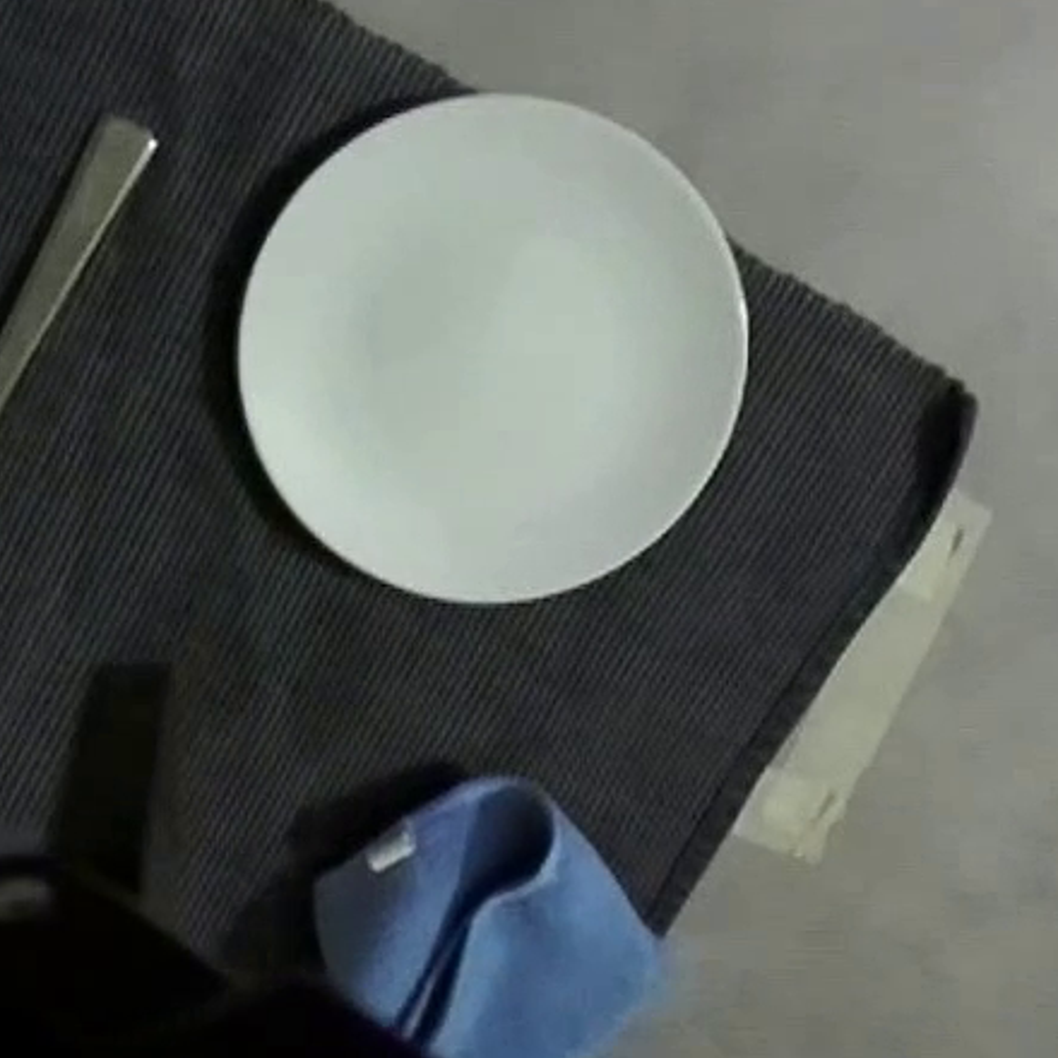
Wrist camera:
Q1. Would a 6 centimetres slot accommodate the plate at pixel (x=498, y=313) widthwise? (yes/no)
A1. No

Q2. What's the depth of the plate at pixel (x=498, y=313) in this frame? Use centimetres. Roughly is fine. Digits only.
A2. 49

